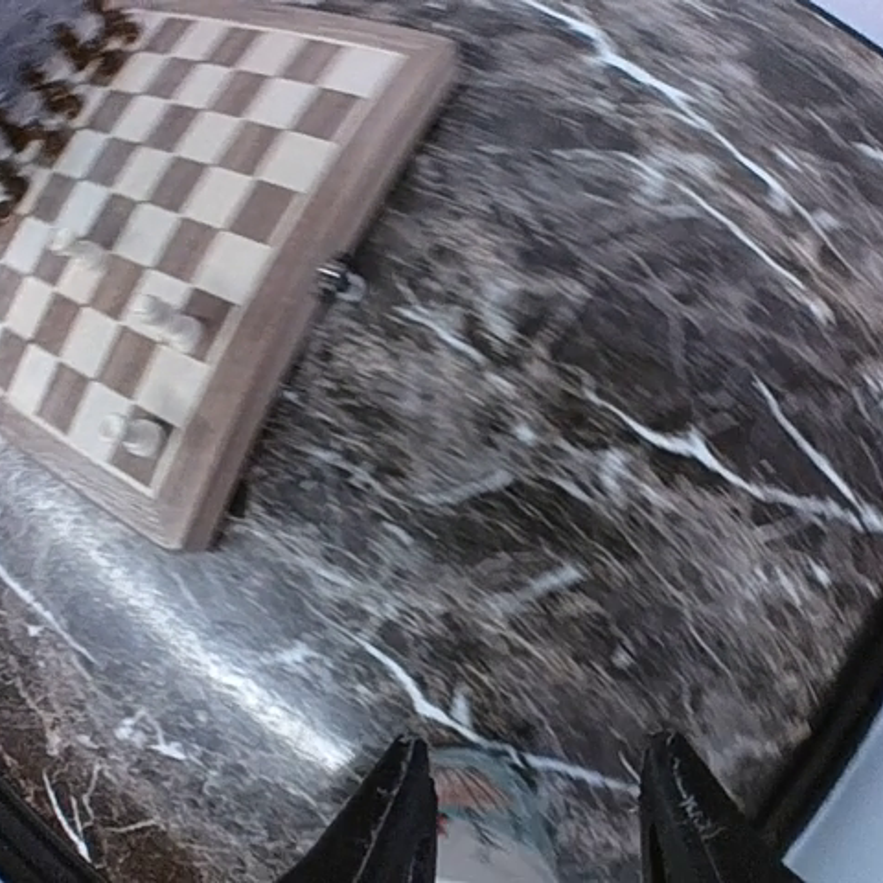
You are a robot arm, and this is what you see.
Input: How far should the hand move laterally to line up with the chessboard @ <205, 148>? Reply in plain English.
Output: The side-to-side move that centers the gripper on the chessboard @ <205, 148> is 17.4 centimeters to the left.
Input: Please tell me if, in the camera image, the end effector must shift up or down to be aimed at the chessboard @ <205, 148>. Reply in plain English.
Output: Seen from the hand camera, aiming at the chessboard @ <205, 148> calls for a shift up.
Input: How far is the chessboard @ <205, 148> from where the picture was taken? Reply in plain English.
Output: By my estimate, the chessboard @ <205, 148> is 27.3 centimeters from the camera.
